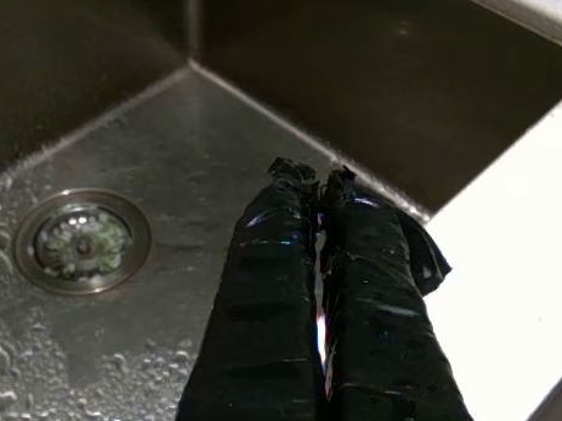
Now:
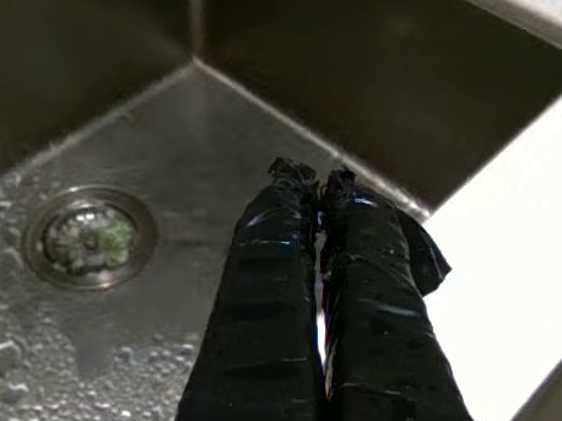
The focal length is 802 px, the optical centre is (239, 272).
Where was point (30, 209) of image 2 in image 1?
[20, 212]
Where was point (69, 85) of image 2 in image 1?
[62, 86]
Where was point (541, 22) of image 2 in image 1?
[546, 21]
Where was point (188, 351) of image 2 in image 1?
[182, 358]
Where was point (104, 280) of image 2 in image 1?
[96, 285]
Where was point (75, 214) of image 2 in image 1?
[67, 217]
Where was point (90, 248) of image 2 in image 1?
[82, 252]
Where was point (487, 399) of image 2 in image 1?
[495, 406]
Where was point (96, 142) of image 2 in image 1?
[89, 145]
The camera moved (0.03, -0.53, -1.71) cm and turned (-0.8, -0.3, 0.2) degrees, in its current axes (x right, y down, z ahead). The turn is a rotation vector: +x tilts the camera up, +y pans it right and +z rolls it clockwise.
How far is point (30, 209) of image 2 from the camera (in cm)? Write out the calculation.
Match in image 1: (20, 212)
Lens distortion: small
Corrected for the turn = (20, 212) rotated by (0.8, 0.3, -0.2) degrees = (24, 202)
Shift in y = 202 - 209 = -7 px, too small to triangulate
Depth ≈ 70.8 cm
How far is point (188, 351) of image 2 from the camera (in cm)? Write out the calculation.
Match in image 1: (182, 358)
Lens distortion: small
Corrected for the turn = (182, 358) rotated by (0.8, 0.3, -0.2) degrees = (187, 347)
Shift in y = 347 - 351 = -4 px, too small to triangulate
Depth ≈ 63.1 cm
